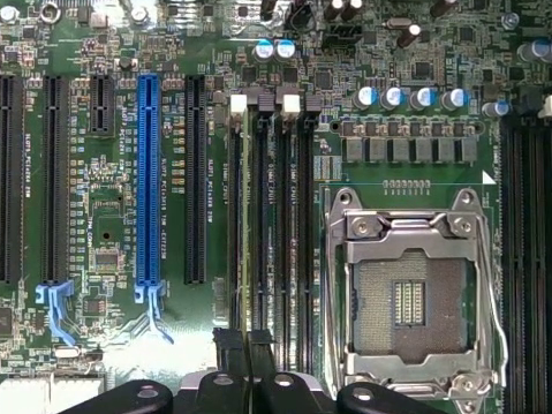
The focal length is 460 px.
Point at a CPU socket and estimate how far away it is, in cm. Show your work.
Location: (410, 316)
Endpoints: (323, 301), (495, 303)
Size in pixels = √((495 - 323)² + (303 - 301)²) = 172 px
Real size ≈ 7.8 cm
Depth = focal length · real size / size in pixels = 460 · 7.8 / 172 = 20.9 cm
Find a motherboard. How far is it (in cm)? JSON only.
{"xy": [146, 174], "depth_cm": 19.9}
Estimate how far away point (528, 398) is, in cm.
20.4
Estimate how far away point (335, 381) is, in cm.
20.2
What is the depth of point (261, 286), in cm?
20.3
